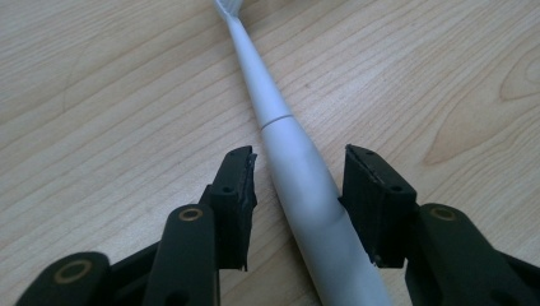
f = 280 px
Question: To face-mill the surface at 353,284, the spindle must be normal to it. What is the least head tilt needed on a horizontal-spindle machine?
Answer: ~87 deg

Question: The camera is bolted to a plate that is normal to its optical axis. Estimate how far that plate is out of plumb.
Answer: ~77 deg

